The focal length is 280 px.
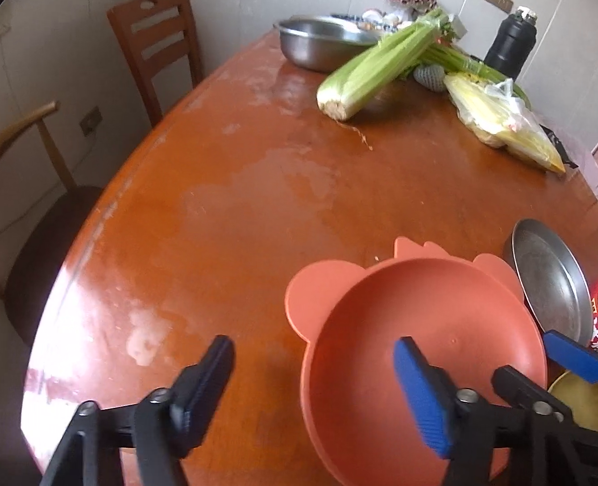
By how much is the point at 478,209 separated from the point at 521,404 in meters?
0.191

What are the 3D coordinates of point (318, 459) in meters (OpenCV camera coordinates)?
(0.008, 0.106, 0.105)

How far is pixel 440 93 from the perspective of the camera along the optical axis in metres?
0.386

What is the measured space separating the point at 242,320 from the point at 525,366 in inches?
7.08

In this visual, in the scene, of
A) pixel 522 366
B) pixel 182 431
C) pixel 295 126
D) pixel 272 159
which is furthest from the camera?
pixel 295 126

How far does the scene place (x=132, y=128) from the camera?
3.246 ft

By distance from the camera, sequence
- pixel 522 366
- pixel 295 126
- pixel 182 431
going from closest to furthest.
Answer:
1. pixel 182 431
2. pixel 522 366
3. pixel 295 126

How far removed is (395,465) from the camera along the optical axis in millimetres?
93

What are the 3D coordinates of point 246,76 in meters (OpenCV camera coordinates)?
(-0.074, -0.227, 0.321)

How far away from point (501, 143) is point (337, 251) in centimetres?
31.5

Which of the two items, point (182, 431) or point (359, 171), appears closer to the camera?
point (182, 431)

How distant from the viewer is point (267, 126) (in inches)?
9.84

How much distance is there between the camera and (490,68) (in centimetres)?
38.2

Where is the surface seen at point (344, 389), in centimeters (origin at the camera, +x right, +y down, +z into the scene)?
(2.1, 7.0, 11.7)

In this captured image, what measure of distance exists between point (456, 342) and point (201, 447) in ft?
0.514

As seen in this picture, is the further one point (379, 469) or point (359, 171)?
point (359, 171)

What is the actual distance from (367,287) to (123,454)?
0.163m

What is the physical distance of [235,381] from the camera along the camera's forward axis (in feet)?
0.408

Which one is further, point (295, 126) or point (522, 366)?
point (295, 126)

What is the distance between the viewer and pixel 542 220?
23.8 centimetres

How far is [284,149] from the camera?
23.1cm

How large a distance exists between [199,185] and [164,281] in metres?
0.080

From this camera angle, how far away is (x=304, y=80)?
12.89 inches
